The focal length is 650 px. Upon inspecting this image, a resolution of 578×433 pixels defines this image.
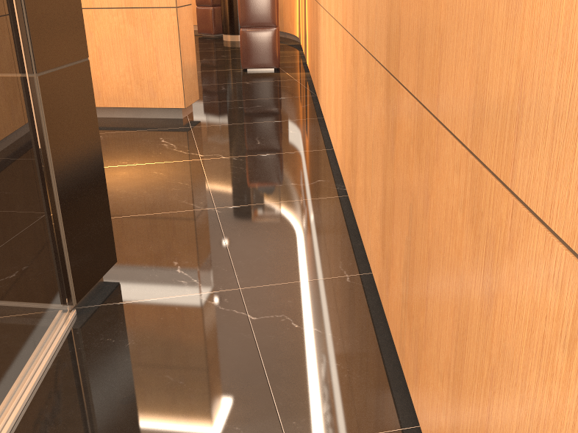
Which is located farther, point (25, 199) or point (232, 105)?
point (232, 105)

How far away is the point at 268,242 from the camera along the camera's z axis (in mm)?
3182

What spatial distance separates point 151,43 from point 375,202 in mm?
3680

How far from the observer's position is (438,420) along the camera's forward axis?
5.00ft

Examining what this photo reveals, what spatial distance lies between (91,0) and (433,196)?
476cm

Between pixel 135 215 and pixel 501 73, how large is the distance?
2804 mm

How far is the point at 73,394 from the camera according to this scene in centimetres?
209

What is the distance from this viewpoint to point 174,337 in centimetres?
239

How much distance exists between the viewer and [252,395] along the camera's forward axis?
2057mm

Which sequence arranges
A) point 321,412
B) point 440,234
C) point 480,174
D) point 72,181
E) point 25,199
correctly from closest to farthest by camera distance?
point 480,174
point 440,234
point 321,412
point 25,199
point 72,181

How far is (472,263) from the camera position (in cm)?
122

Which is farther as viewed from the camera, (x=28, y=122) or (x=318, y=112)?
(x=318, y=112)

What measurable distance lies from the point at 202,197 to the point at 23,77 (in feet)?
5.70

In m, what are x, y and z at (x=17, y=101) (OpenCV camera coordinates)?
(-0.87, -0.37, 2.11)

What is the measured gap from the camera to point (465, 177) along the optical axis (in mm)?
1251

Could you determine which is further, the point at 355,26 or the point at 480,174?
the point at 355,26

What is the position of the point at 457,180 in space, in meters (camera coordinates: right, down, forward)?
(0.34, -0.07, 1.31)

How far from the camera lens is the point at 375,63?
7.82 feet

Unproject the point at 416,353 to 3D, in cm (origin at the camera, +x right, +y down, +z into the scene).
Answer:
(35, 37, 177)

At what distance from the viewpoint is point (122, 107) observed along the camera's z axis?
5.79 meters

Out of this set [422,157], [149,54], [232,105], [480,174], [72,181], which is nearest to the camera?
[480,174]

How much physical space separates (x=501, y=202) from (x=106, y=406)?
147cm

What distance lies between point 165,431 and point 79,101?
4.27ft
